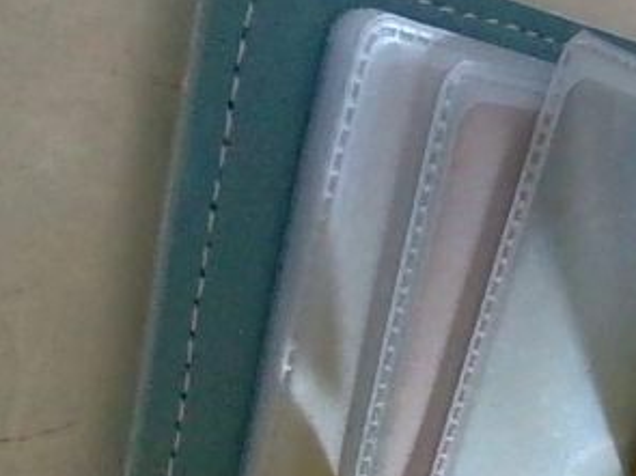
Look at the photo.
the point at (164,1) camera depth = 75 millimetres
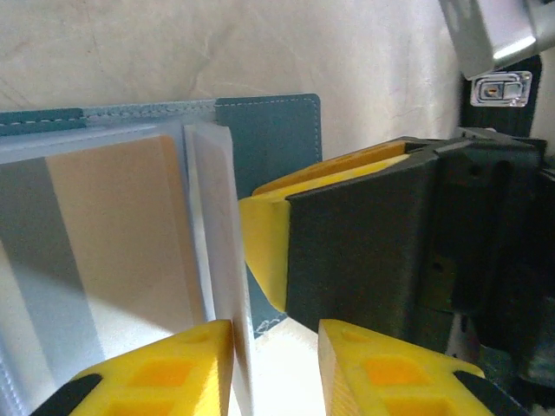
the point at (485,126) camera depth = 288 millimetres
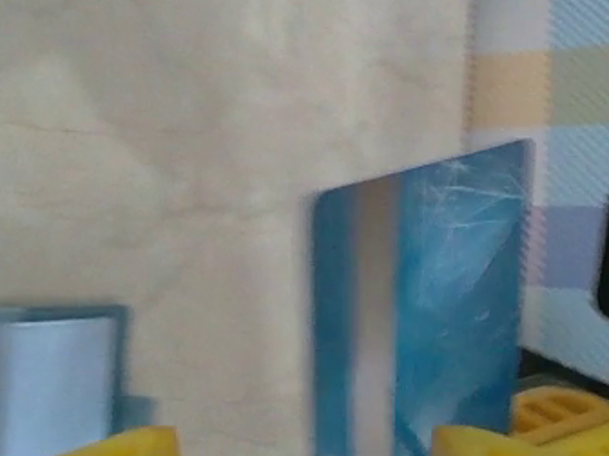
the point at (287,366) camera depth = 458 millimetres
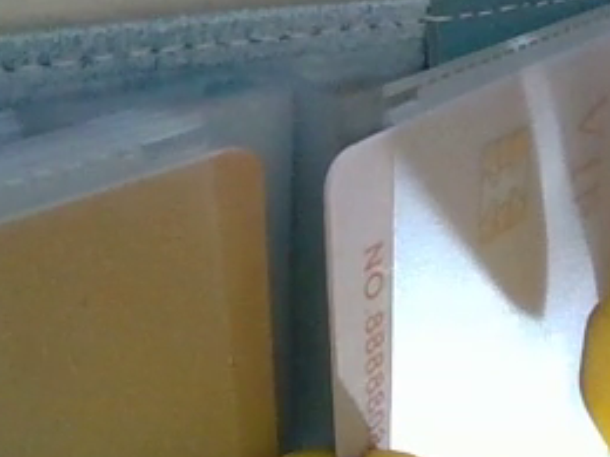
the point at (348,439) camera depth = 91 millimetres
